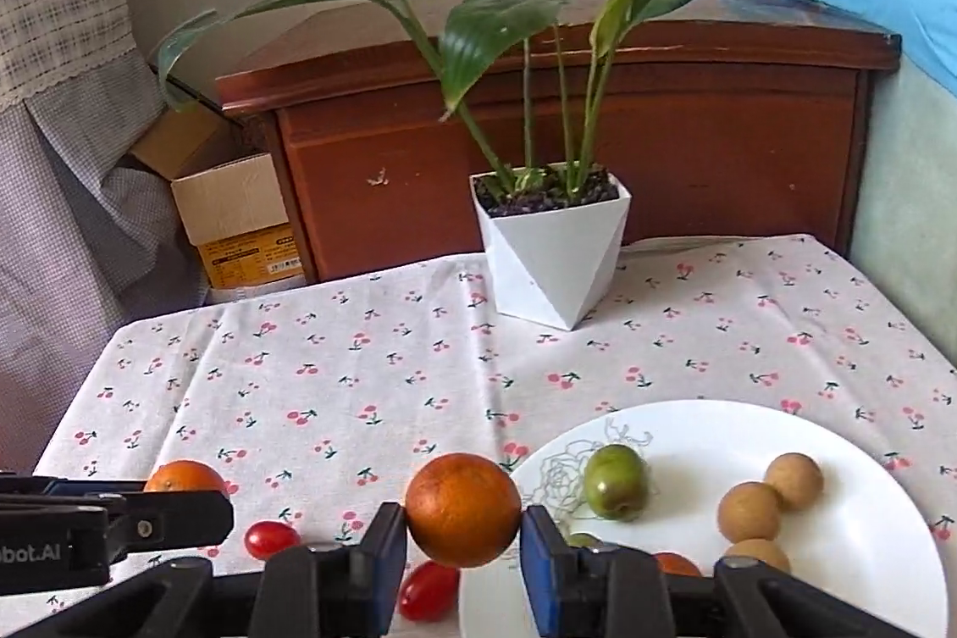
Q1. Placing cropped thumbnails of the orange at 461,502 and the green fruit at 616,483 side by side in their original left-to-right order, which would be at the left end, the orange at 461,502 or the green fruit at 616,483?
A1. the orange

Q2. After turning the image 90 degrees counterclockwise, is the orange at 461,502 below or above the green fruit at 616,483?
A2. below

